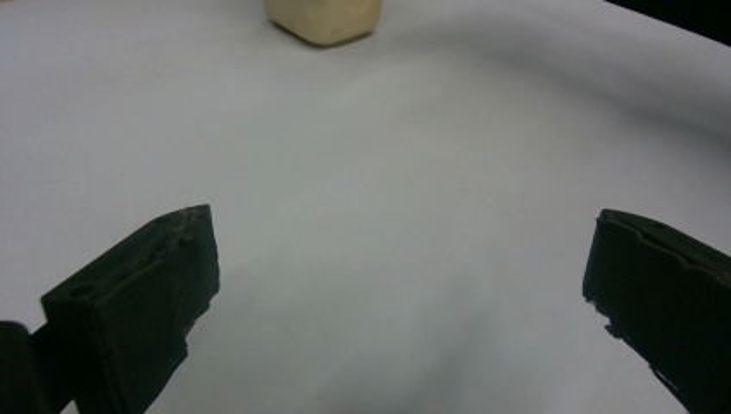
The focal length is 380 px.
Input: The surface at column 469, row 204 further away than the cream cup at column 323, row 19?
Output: no
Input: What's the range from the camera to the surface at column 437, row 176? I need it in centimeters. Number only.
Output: 22.2
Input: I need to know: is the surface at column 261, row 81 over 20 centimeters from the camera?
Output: yes
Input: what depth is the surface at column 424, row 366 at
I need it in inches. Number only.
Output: 5.8
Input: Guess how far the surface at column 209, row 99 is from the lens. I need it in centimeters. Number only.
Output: 24.3
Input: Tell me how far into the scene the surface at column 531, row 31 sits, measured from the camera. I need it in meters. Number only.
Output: 0.394
